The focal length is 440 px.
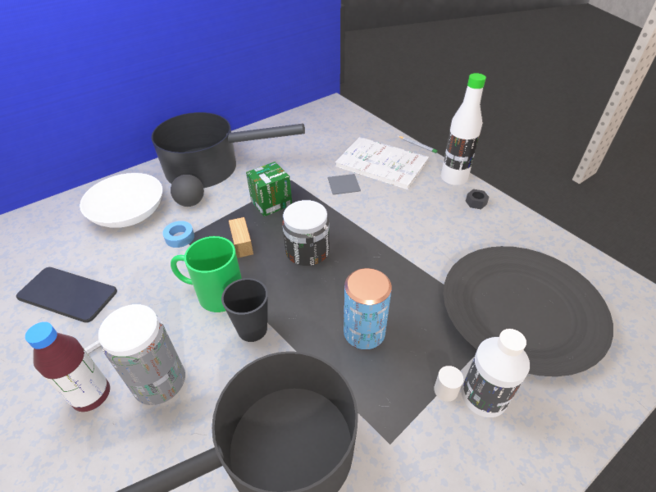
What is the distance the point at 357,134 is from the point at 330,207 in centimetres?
29.6

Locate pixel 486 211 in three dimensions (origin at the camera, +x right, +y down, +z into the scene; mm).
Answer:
(328, -72, 912)

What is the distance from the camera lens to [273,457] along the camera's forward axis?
57.1cm

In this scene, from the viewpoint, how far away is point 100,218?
89.4 centimetres

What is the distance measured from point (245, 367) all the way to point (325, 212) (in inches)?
12.38

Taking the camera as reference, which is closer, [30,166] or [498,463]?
[498,463]

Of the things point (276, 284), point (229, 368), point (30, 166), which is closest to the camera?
point (229, 368)

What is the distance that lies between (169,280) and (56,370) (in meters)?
0.27

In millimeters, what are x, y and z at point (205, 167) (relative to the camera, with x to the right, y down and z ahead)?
(-262, -167, 945)

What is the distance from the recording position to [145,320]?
21.88 inches

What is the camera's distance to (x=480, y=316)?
721mm

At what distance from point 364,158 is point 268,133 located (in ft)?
0.77

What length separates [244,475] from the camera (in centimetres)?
55.6

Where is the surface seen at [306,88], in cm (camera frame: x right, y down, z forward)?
(-6.0, -43.4, 121.5)

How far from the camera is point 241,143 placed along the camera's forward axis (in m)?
1.11

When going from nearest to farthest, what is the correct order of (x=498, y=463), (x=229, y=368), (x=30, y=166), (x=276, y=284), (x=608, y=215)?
1. (x=498, y=463)
2. (x=229, y=368)
3. (x=276, y=284)
4. (x=30, y=166)
5. (x=608, y=215)

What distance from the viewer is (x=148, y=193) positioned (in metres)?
0.95

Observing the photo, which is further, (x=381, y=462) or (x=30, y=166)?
(x=30, y=166)

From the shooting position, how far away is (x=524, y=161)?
90.00 inches

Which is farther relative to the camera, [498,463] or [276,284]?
[276,284]

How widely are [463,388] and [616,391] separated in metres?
0.22

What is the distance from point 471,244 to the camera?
2.770 feet

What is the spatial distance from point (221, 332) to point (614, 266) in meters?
0.70
